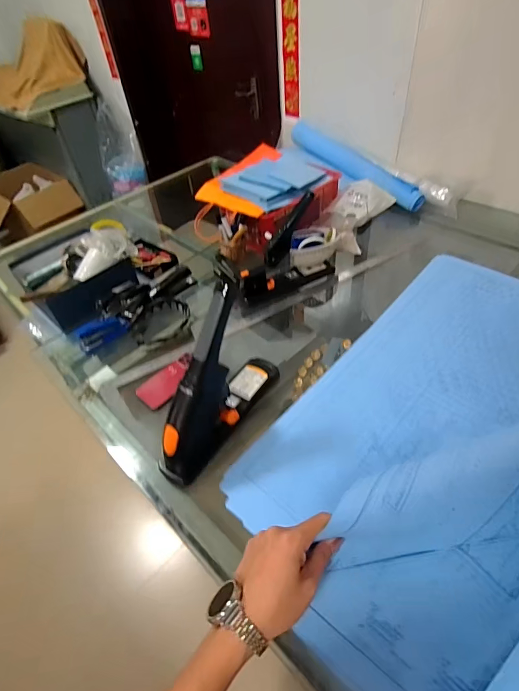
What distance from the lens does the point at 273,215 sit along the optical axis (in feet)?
3.834

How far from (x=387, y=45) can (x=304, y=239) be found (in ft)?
2.713

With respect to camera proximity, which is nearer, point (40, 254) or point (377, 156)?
point (40, 254)

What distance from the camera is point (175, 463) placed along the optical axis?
73.6cm

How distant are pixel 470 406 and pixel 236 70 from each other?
239.5 cm

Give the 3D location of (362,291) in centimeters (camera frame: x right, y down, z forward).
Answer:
(49.2, -25.7, 185.0)

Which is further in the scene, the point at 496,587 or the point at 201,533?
the point at 201,533

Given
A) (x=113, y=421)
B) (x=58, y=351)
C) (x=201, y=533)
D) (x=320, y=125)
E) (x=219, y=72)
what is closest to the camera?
(x=201, y=533)

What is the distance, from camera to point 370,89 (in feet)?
4.787

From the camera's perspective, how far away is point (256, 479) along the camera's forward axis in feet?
2.360

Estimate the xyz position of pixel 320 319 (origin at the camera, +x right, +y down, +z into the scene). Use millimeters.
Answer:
(343, -147, 2186)

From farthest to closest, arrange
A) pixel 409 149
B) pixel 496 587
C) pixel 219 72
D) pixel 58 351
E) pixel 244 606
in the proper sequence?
1. pixel 219 72
2. pixel 409 149
3. pixel 58 351
4. pixel 496 587
5. pixel 244 606

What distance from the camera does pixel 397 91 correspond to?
4.556 feet

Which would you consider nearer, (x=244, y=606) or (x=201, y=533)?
(x=244, y=606)

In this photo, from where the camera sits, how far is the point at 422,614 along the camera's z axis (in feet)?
1.408

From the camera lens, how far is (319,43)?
4.927 ft

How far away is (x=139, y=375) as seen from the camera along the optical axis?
93.5 centimetres

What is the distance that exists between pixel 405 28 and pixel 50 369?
5.046 feet

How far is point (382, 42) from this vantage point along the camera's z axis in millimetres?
1341

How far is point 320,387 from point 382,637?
19.14 inches

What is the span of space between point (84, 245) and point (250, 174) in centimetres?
55.7

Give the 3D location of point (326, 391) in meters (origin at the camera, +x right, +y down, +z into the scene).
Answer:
(0.145, 0.099, 0.835)

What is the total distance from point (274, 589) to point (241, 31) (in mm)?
2689
